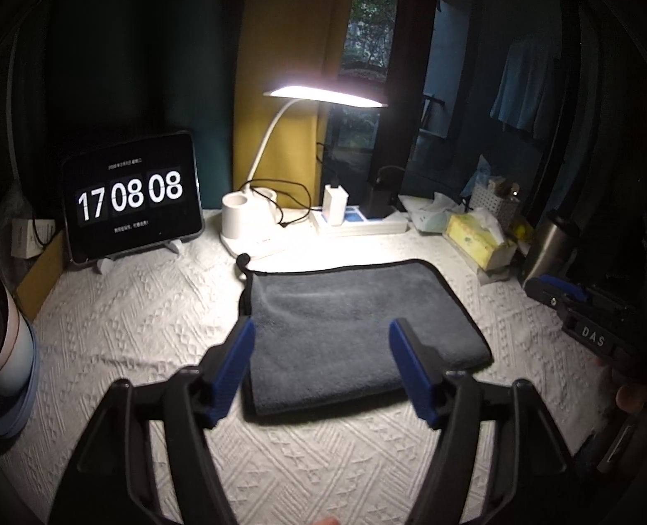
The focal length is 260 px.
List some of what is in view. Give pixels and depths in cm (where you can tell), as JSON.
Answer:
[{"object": "dark grey towel", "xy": [355, 322], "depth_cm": 29.6}, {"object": "lit desk lamp", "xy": [255, 215], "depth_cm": 38.6}, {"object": "cup", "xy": [10, 352]}, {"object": "tablet clock", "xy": [133, 198], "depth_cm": 31.3}]

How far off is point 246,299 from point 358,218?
27.3 centimetres

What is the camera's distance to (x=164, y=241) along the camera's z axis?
0.353 meters

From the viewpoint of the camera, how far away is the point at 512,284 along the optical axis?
1.334ft

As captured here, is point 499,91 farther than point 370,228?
Yes

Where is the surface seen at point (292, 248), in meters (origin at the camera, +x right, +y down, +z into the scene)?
(-0.050, -0.023, 0.413)

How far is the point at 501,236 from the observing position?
1.208 ft

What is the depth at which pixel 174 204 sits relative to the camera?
13.96 inches

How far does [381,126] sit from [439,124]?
6.386 feet

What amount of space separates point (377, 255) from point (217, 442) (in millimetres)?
362

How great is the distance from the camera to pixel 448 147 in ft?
6.479

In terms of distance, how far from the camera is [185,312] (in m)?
0.277

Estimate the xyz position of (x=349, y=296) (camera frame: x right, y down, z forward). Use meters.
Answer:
(0.034, 0.044, 0.326)

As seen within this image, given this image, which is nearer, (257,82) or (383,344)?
(383,344)

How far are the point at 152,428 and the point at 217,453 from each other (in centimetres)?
6.8

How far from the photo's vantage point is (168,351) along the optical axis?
0.758ft

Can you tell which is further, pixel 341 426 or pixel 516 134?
pixel 516 134

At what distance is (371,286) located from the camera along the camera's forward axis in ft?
1.144
